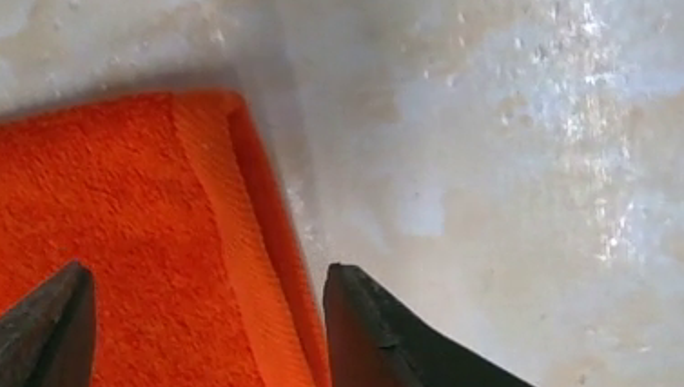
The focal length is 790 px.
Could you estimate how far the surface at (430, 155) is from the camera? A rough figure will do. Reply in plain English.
Seen from the camera, the surface at (430, 155) lies at a depth of 0.18 m.
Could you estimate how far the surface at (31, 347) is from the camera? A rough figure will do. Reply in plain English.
Seen from the camera, the surface at (31, 347) lies at a depth of 0.10 m.
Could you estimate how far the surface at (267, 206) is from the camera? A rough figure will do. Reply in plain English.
Seen from the camera, the surface at (267, 206) lies at a depth of 0.19 m.
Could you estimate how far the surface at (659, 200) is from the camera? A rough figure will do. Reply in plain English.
Seen from the camera, the surface at (659, 200) lies at a depth of 0.19 m.
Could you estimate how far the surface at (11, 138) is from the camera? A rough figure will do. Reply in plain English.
Seen from the camera, the surface at (11, 138) lies at a depth of 0.19 m.
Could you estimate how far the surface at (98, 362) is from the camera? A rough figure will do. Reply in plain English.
Seen from the camera, the surface at (98, 362) lies at a depth of 0.20 m.
